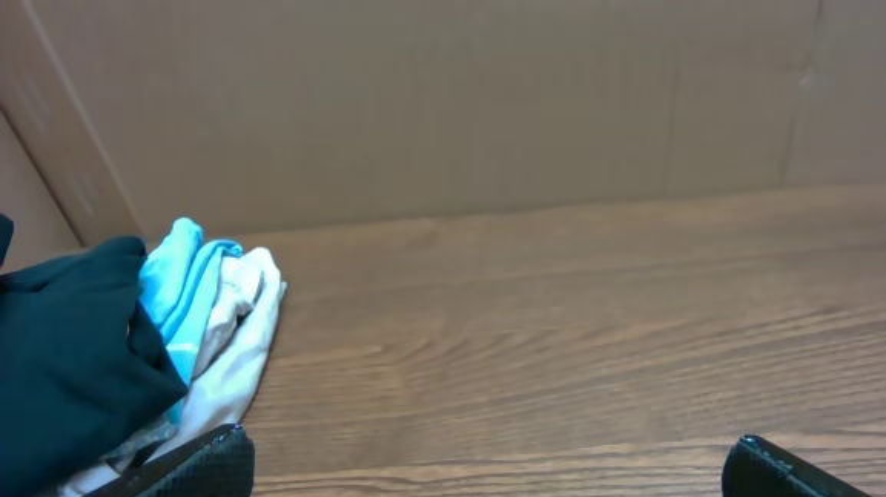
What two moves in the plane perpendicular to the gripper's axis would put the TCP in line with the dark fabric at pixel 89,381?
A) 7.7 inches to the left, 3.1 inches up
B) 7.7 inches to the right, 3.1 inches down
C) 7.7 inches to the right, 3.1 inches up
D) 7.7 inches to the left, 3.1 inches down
D)
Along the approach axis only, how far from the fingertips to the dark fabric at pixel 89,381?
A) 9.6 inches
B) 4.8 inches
B)
